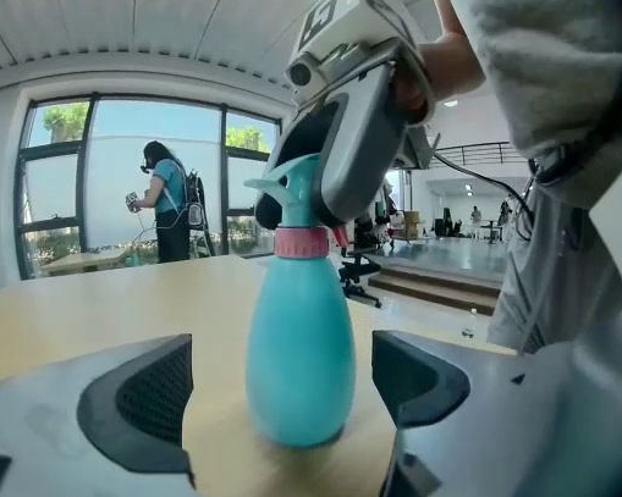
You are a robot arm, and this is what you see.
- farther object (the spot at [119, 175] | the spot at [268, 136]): the spot at [268, 136]
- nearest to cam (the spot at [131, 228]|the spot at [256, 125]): the spot at [131, 228]
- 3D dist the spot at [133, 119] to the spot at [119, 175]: 0.6 m
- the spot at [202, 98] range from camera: 1.5 m
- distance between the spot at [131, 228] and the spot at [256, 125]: 1.9 m
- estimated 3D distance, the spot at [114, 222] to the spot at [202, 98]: 1.6 m
